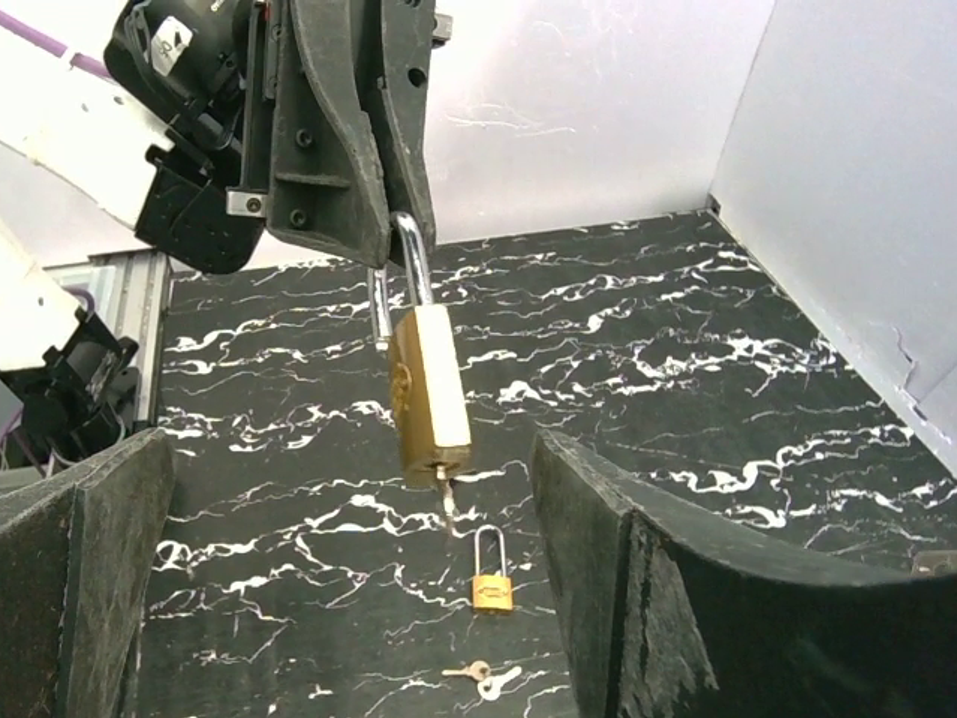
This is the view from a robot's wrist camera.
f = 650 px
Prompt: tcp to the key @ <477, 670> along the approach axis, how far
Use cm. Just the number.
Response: 4.8

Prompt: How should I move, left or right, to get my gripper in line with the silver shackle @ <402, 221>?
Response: right

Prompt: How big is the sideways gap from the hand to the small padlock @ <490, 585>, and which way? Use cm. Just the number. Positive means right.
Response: 9.2

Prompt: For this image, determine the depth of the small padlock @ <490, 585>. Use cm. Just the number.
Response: 49.8

